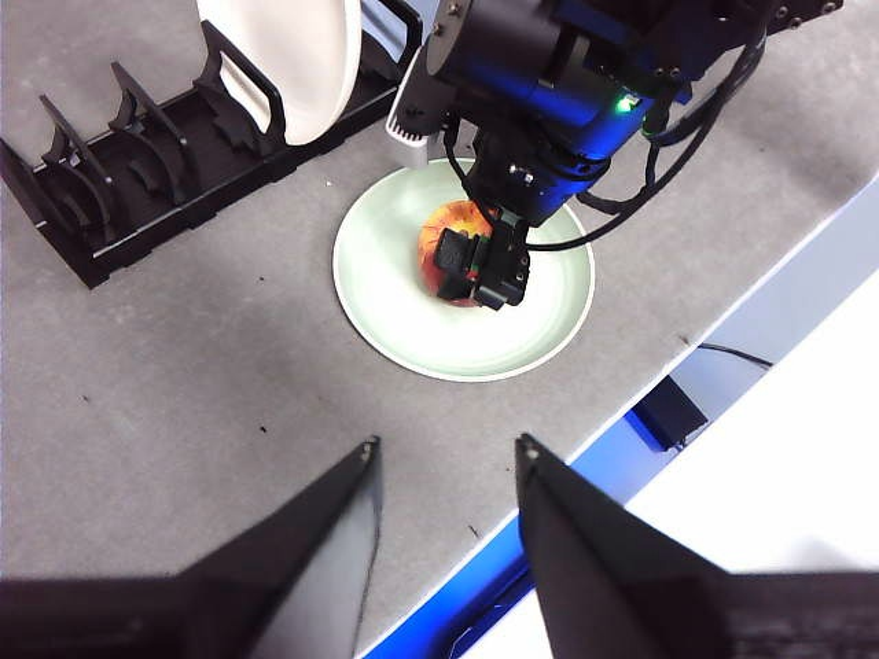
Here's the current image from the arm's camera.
1. How far is the plate at <411, 316> from my fingertips in cm?
35.3 cm
